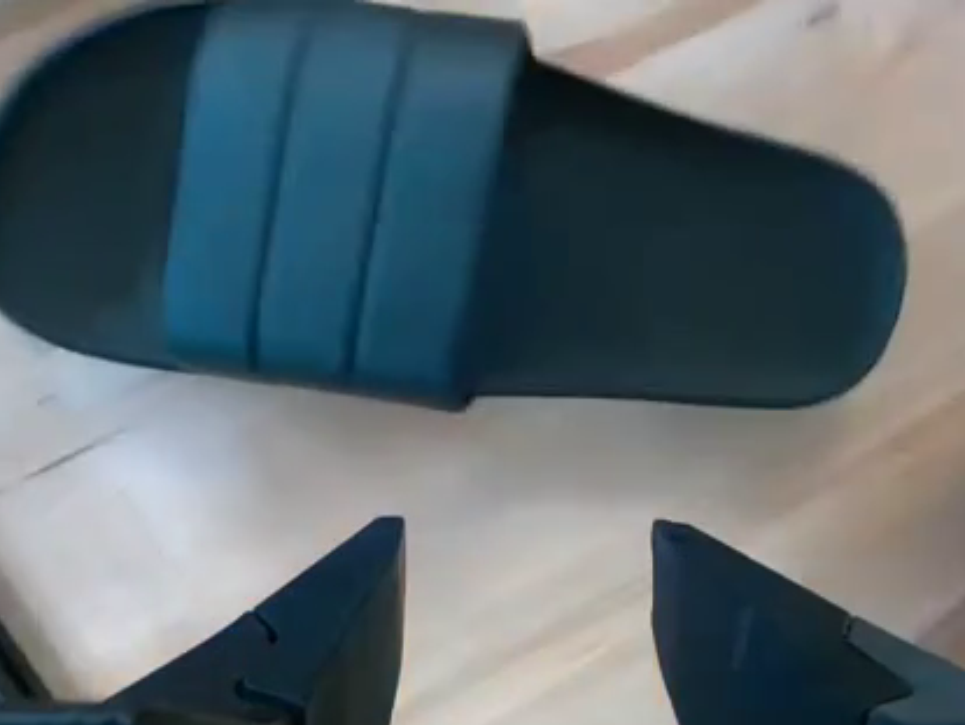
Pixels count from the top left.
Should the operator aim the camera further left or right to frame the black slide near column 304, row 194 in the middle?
left
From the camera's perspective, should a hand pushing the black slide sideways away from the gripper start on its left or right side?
right
